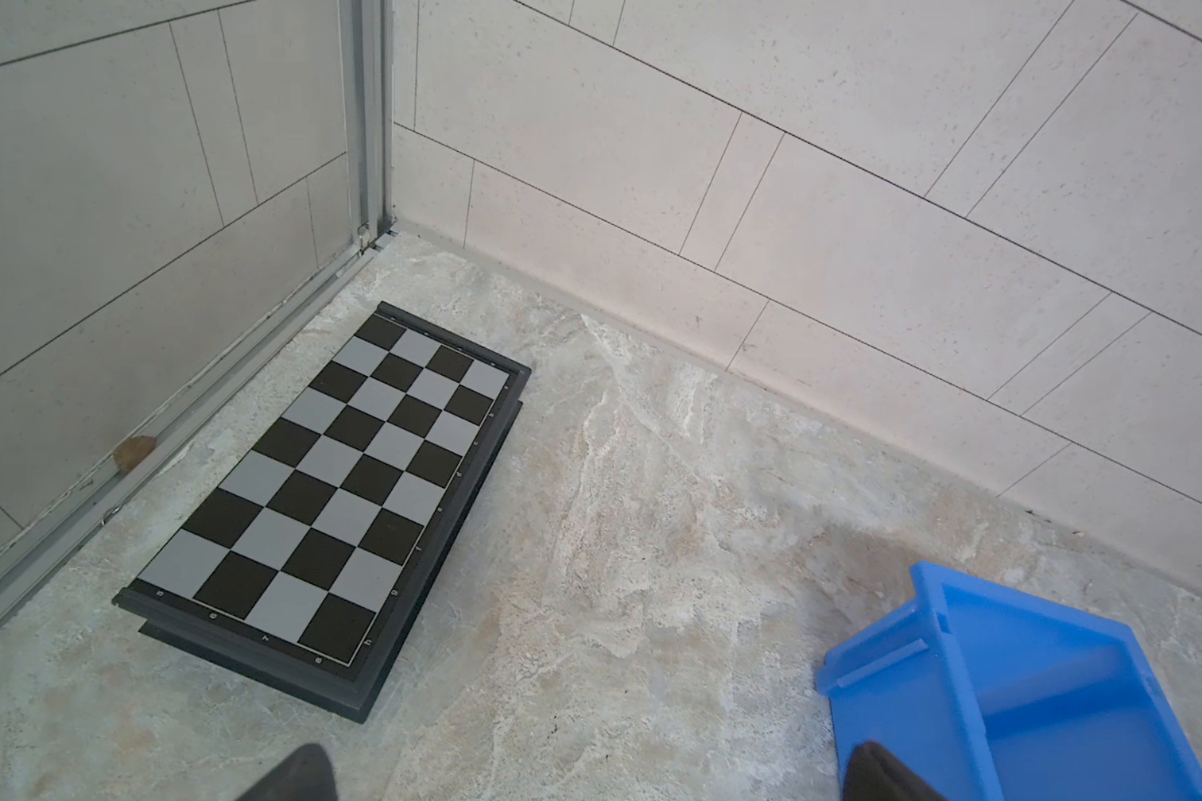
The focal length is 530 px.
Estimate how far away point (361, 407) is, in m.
0.335
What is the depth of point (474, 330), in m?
0.455
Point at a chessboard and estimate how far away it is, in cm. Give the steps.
Location: (287, 585)
Endpoints: (245, 455), (445, 554)
Apparent span = √((445 - 245)² + (554 - 455)²) = 223 px
Real span ≈ 12.2 cm
Depth = focal length · real span / apparent span = 530 · 12.2 / 223 = 29.0 cm
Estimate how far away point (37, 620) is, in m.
0.260
